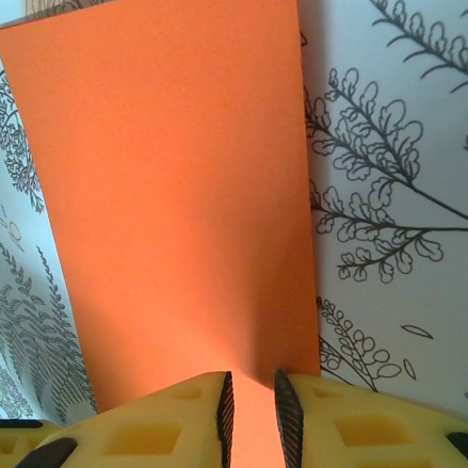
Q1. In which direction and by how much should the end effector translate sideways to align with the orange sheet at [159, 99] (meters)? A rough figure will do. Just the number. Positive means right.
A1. -0.02

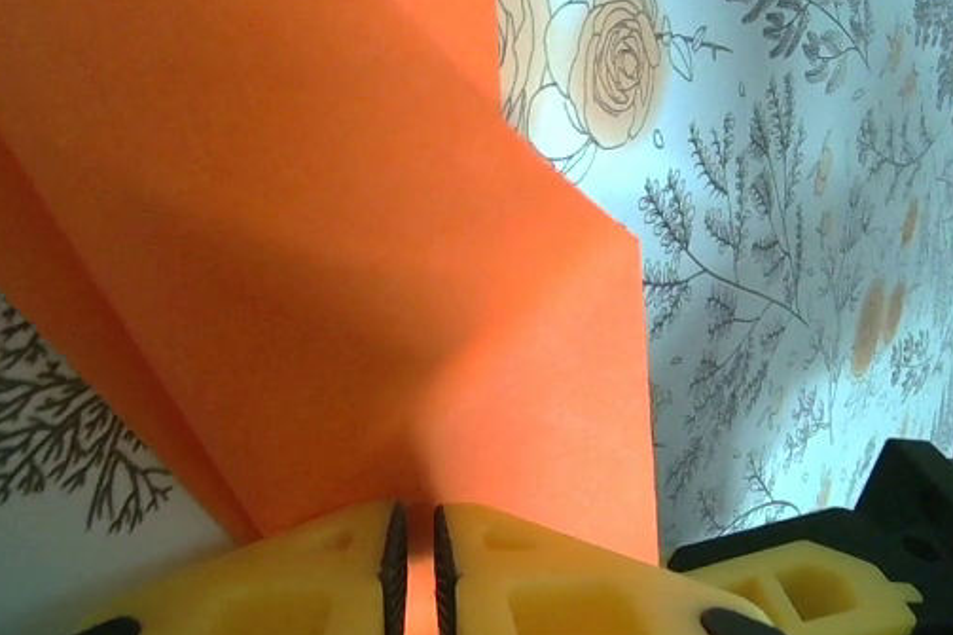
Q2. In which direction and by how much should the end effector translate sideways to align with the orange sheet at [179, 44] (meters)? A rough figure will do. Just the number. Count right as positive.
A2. -0.02

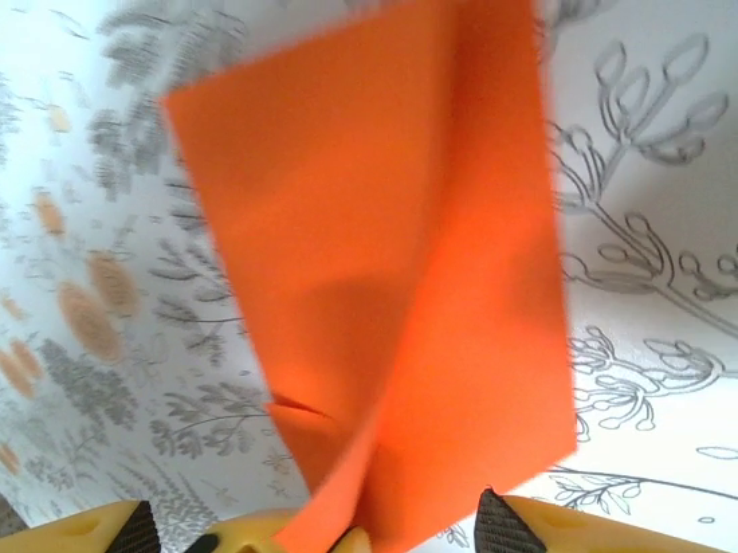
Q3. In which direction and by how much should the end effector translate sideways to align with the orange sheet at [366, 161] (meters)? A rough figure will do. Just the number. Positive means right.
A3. +0.01

